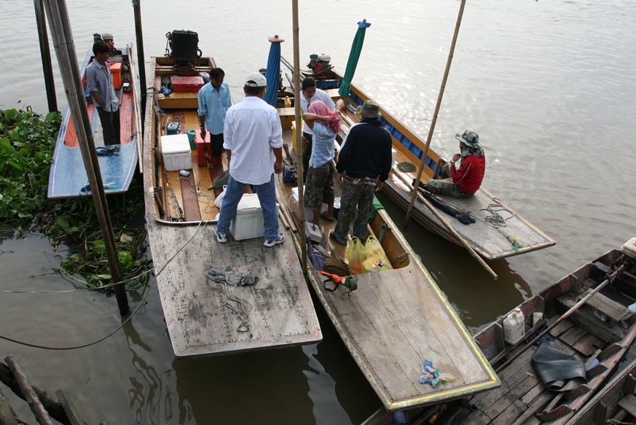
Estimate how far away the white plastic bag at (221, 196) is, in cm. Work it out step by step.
Opposite edges: (224, 185), (217, 207)
True size ≈ 34.7 cm
Apparent size = sqrt((224 - 217)^2 + (207 - 185)^2) = 23 px
Focal length ≈ 420 px
Distance = focal length * true size / apparent size = 420 * 34.7 / 23 = 633.7 cm
